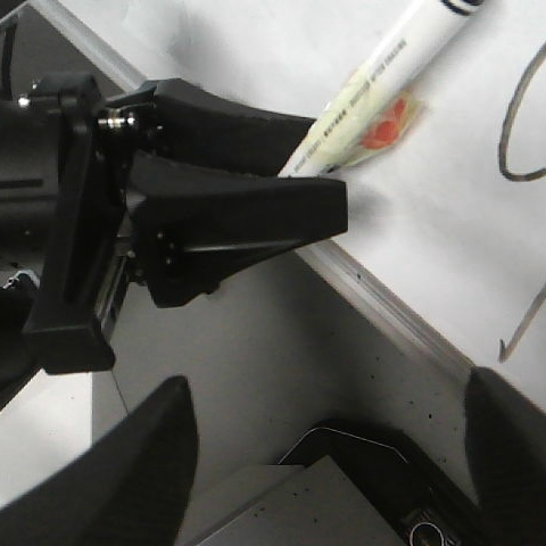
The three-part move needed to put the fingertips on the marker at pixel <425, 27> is 31 millimeters right, 77 millimeters up and 83 millimeters forward.
